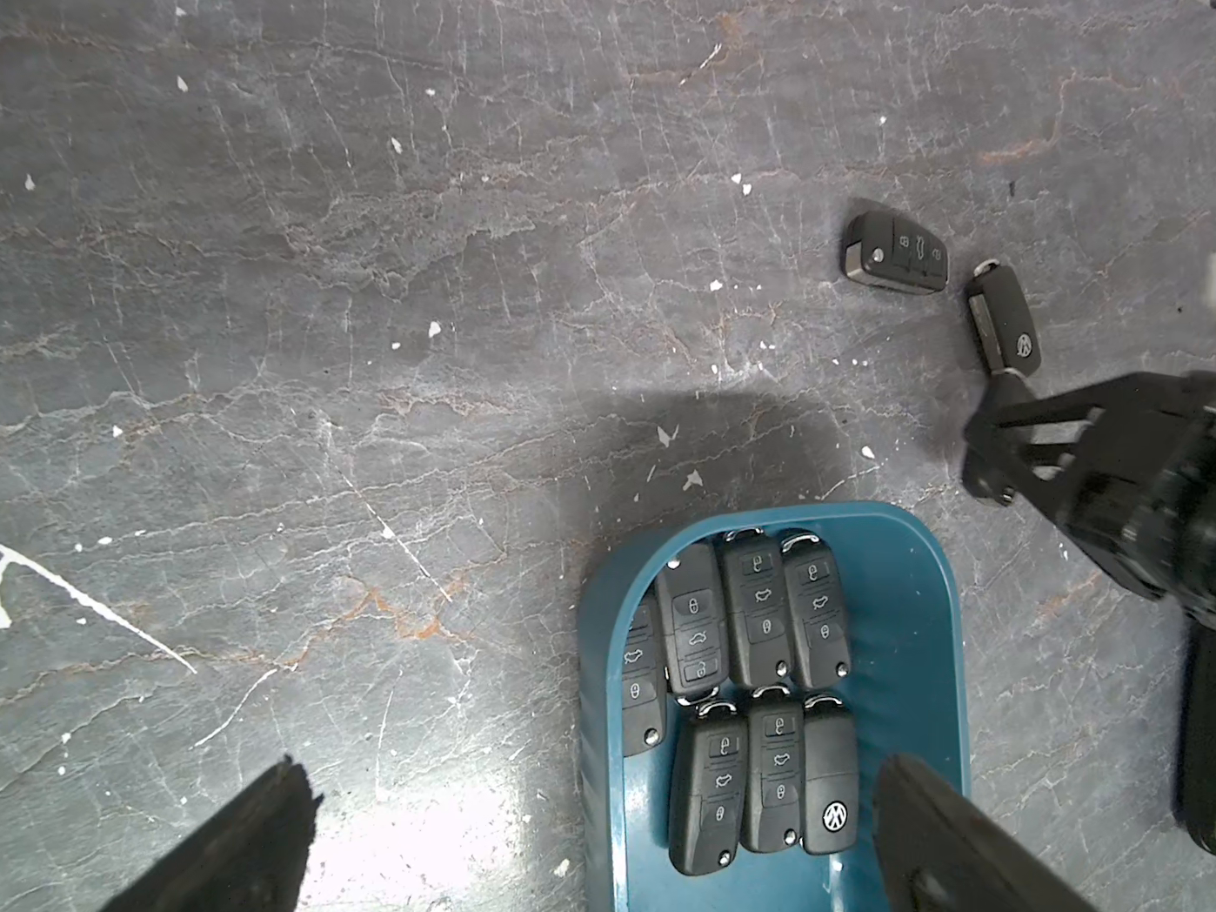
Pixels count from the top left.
Prompt: what move in the camera's directions, left/right, up/down and forward/back, gets the fob seen at (707,781) to where the car key seen at (771,831) is? Give it in mm.
Response: right by 32 mm / down by 28 mm / forward by 13 mm

Prompt: Is the fob too wide relative to a 20 mm gripper opening?
Response: yes

